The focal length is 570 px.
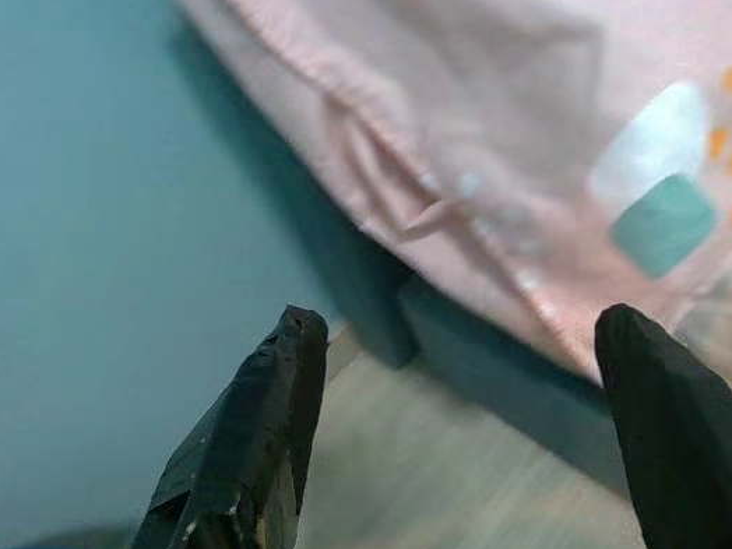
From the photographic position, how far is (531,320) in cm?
31.2

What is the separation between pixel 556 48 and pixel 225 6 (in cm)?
17.5

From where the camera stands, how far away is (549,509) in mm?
630

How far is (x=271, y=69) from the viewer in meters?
0.327

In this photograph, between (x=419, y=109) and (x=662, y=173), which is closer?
(x=662, y=173)

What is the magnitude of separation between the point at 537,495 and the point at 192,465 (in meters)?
0.656

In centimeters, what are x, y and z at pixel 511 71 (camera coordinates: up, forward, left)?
(9.6, 26.7, -6.9)

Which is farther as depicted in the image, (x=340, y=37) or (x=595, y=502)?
(x=595, y=502)

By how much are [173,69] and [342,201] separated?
0.643ft

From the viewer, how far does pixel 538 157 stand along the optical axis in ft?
0.889

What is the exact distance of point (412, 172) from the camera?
323mm

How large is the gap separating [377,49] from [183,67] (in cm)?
21.5

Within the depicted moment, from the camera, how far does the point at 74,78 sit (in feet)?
1.337

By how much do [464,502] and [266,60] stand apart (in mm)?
543

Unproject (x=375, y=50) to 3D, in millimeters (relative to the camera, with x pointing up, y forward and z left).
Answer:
(120, 308, -5)

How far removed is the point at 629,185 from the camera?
9.75 inches

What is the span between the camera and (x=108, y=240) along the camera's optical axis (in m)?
0.484

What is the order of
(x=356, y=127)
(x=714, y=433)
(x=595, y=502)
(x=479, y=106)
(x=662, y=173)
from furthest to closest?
1. (x=595, y=502)
2. (x=356, y=127)
3. (x=479, y=106)
4. (x=662, y=173)
5. (x=714, y=433)

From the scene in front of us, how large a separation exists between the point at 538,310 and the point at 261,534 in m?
0.255

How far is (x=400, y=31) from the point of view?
0.295 meters

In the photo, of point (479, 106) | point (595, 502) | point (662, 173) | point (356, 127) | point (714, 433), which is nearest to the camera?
point (714, 433)

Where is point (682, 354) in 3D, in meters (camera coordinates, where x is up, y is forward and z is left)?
(-0.012, 0.082, -0.047)

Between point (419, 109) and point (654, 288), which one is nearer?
point (654, 288)
